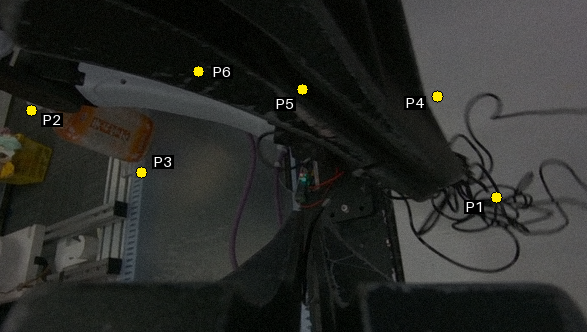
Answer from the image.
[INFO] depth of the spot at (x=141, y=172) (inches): 28.8
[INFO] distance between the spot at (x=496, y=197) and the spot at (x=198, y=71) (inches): 14.6
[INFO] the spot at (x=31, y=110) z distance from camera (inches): 132.6
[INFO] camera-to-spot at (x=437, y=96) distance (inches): 17.5
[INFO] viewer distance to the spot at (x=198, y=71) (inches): 3.7
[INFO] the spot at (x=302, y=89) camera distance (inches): 3.9
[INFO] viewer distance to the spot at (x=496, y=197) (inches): 14.7
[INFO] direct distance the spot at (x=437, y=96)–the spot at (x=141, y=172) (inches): 22.1
